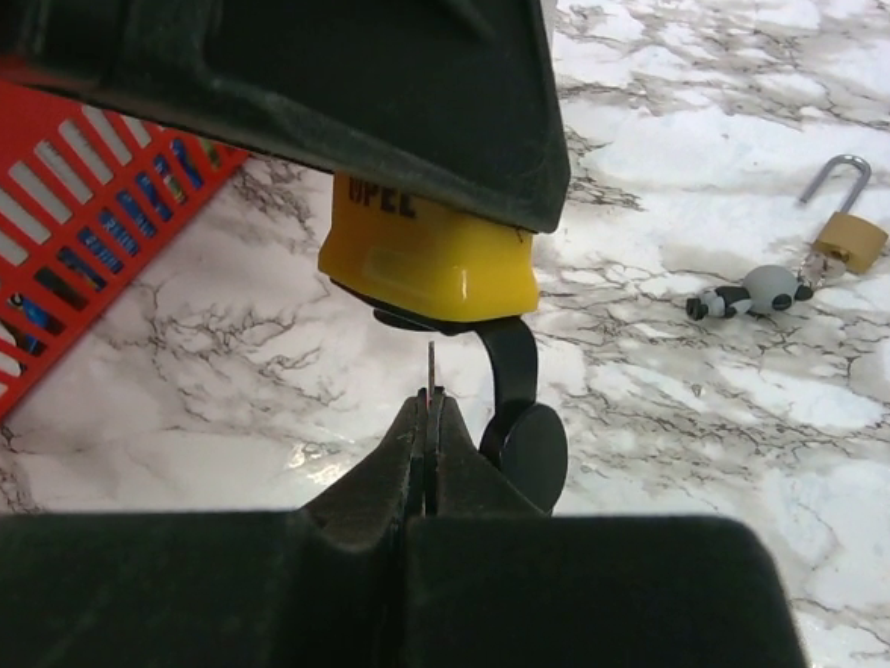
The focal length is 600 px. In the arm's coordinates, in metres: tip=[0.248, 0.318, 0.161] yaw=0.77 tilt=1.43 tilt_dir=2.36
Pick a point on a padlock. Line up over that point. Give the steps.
Padlock: at (854, 241)
Spot straight below the gripper: (432, 415)
Gap right in the picture: about 0.206 m
Gap up in the picture: about 0.145 m
Picture right, in the arm's axes = (cos(yaw), sin(yaw)) = (cos(0.77), sin(0.77)) = (0.718, 0.696)
Picture up, in the arm's axes = (-sin(yaw), cos(yaw)) = (-0.696, 0.718)
Move = gap right * picture right + gap up * picture up = 0.206 * (0.718, 0.696) + 0.145 * (-0.696, 0.718) = (0.047, 0.247) m
New position = tip + move = (0.248, 0.318) + (0.047, 0.247) = (0.295, 0.565) m
Length of the move = sqrt(0.047^2 + 0.247^2) = 0.251 m
Already lined up (within 0.02 m)? 0.251 >= 0.02, so no
